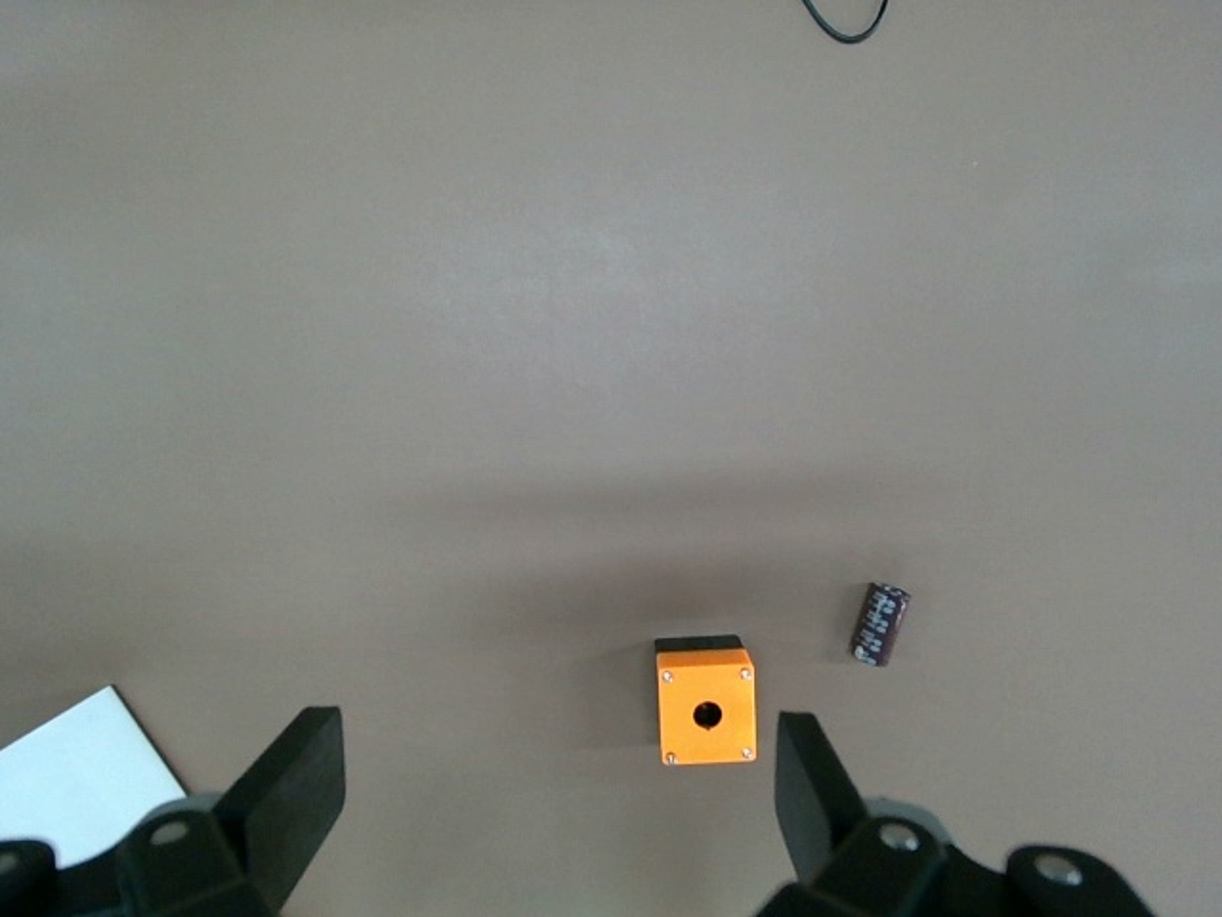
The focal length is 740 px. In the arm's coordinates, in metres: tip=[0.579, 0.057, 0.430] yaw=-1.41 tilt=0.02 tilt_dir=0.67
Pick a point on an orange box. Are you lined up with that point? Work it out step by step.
Orange box: at (707, 673)
Where the gripper would land: (603, 483)
Offset right in the picture ≈ 0.077 m
Offset up in the picture ≈ -0.139 m
Picture right, in the arm's axes = (cos(yaw), sin(yaw)) = (cos(-1.41), sin(-1.41)) = (0.160, -0.987)
Picture up, in the arm's axes = (-sin(yaw), cos(yaw)) = (0.987, 0.160)
Move = offset right · picture right + offset up · picture up = 0.077 · (0.160, -0.987) + (-0.139) · (0.987, 0.160) = (-0.125, -0.098) m
Target = tip + move = (0.579, 0.057) + (-0.125, -0.098) = (0.454, -0.041) m
Length of the move = √((-0.125)² + (-0.098)²) = 0.159 m
Lined up (within 0.02 m)? 0.159 ≥ 0.02, so no
